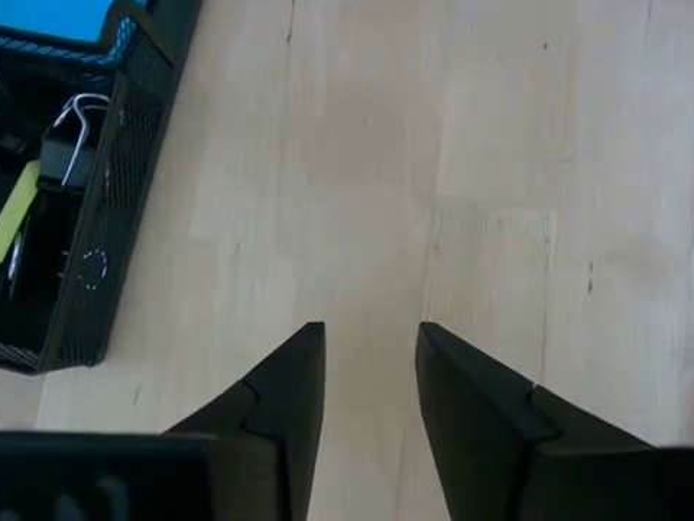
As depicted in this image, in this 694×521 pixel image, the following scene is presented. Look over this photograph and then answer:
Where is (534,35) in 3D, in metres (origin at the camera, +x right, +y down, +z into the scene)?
(0.075, -0.091, 0.193)

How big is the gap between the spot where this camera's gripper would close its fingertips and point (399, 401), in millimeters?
73

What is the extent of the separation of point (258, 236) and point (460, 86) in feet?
0.330

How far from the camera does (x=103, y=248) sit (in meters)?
0.165

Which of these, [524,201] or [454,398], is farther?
[524,201]

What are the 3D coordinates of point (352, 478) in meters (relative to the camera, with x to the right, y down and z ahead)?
(0.002, 0.080, 0.170)

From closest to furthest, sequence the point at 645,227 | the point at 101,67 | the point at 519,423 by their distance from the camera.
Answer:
the point at 519,423, the point at 101,67, the point at 645,227

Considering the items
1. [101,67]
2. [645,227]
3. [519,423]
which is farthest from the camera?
[645,227]

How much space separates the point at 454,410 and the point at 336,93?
0.146 meters

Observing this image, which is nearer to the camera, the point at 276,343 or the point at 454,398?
the point at 454,398

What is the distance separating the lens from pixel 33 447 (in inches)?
1.30

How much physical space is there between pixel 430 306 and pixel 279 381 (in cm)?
11.3

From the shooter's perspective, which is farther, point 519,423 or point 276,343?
point 276,343

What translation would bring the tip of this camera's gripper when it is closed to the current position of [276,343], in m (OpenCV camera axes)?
(-0.030, 0.011, 0.067)

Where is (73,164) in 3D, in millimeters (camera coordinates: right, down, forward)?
(-104, -36, 171)

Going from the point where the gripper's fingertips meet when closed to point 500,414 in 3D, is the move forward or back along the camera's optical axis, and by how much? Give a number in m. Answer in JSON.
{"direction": "back", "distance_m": 0.043}

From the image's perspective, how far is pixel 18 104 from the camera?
0.559 ft

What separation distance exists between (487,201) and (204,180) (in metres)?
0.112

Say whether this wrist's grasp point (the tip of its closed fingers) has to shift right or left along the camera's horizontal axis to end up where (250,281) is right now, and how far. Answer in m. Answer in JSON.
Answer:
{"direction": "left", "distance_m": 0.041}

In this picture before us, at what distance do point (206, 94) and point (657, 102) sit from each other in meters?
0.179

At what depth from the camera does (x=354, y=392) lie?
0.572 ft

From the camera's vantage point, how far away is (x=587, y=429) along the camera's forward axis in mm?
64

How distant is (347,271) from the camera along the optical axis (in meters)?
0.181

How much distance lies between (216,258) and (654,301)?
16.6 cm

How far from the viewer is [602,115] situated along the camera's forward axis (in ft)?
0.618

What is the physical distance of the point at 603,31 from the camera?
7.60 inches

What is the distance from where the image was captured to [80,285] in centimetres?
15.6
